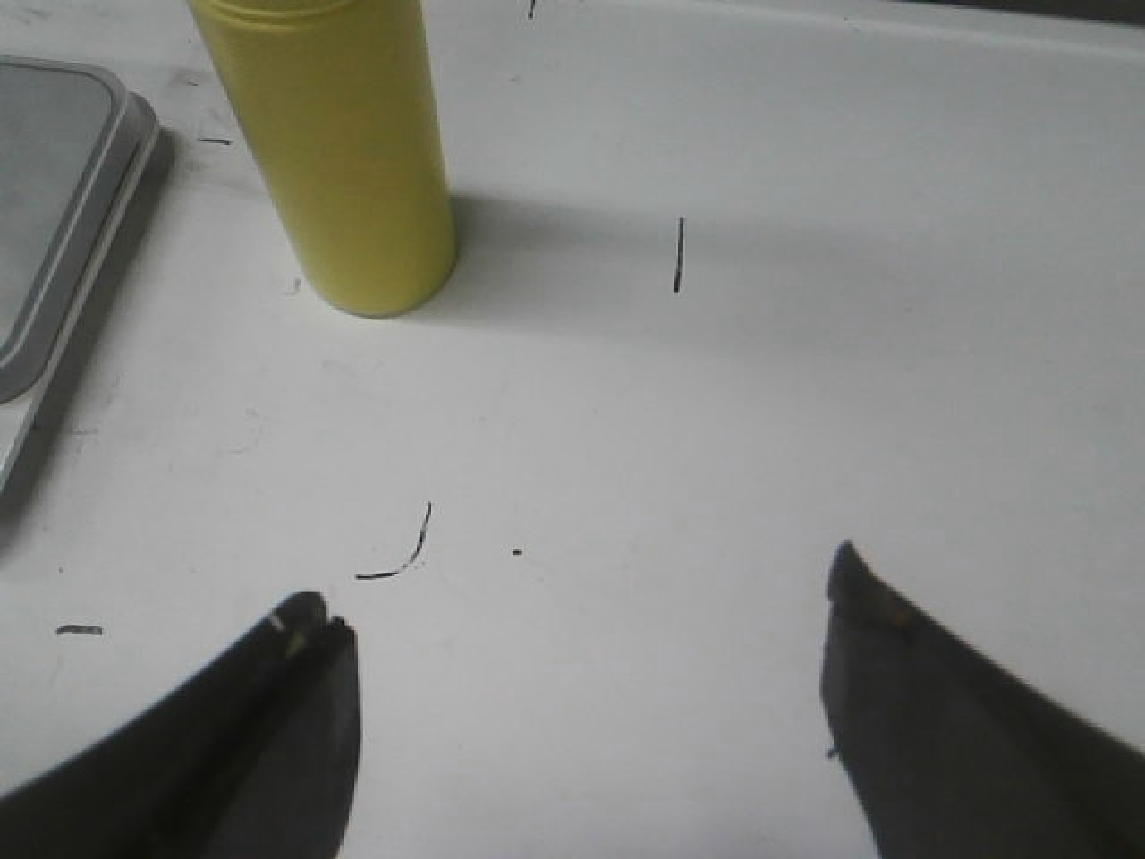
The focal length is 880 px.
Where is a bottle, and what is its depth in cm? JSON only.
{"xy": [342, 154], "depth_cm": 26.9}
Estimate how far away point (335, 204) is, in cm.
29.0
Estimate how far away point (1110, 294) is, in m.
0.365
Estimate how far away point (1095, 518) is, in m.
0.322
